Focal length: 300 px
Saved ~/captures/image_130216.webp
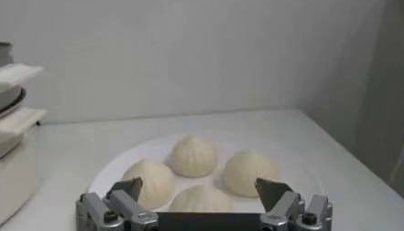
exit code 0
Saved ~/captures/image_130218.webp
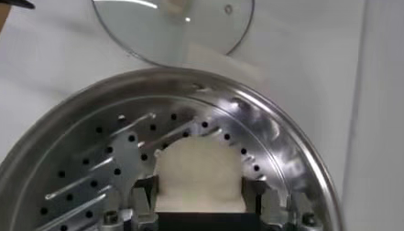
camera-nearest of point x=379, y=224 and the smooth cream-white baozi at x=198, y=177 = The smooth cream-white baozi at x=198, y=177.
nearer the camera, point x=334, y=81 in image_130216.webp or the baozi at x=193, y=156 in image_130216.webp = The baozi at x=193, y=156 in image_130216.webp.
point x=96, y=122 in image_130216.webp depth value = 71 centimeters.
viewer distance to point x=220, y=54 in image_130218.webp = 52 centimeters.
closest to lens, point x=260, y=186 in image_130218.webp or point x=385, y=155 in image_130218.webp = Point x=260, y=186 in image_130218.webp.
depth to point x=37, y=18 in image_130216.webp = 64 centimeters.
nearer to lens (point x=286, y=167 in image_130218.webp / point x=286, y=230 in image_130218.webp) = Point x=286, y=230 in image_130218.webp.
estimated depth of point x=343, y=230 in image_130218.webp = 27 centimeters.
